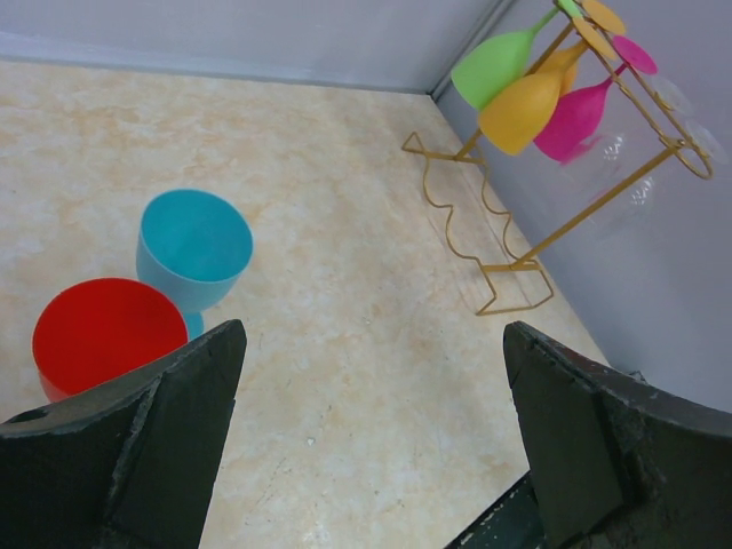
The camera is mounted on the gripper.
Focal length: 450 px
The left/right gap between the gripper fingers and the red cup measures 18.0 centimeters left.
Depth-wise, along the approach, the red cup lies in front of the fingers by 8.2 centimeters.
